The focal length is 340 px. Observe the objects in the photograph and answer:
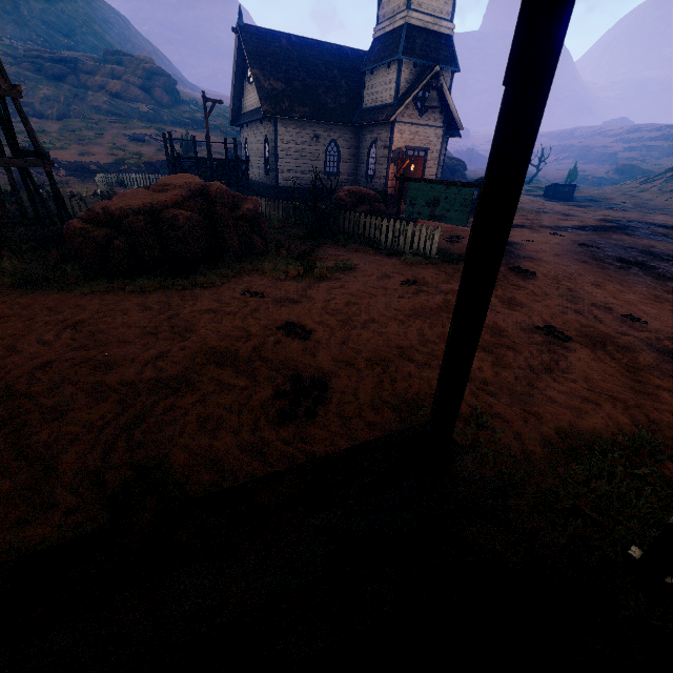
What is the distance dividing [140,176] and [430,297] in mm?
27858

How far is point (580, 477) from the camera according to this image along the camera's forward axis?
10.6 ft

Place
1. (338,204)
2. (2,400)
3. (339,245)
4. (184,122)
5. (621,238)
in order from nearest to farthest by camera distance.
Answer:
(2,400), (339,245), (338,204), (621,238), (184,122)

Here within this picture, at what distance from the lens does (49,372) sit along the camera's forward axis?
434 cm

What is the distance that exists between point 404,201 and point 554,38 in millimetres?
22596

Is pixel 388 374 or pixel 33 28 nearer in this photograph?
pixel 388 374

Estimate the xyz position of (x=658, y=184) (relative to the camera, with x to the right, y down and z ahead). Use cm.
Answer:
(4116, -1940, 4297)

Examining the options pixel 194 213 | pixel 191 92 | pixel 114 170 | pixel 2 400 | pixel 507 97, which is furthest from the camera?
pixel 191 92

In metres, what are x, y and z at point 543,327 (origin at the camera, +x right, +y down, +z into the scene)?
(3.97, -0.17, 6.46)

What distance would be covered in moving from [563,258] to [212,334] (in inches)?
487

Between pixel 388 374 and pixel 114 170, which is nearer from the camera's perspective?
pixel 388 374

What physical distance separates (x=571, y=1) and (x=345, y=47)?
31.5 meters

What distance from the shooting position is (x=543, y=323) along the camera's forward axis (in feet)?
22.0

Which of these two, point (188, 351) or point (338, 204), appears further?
point (338, 204)

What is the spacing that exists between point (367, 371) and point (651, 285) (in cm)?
997

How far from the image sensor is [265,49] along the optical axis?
71.6 feet

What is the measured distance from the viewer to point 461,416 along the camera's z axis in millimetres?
4027

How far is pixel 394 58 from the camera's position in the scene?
18.7m

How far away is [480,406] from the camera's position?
422 centimetres

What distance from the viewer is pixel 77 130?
3347 centimetres

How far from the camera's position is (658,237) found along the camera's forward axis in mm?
18172

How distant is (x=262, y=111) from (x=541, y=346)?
21.1 meters

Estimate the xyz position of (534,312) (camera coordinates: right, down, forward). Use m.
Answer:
(4.20, -0.50, 7.14)
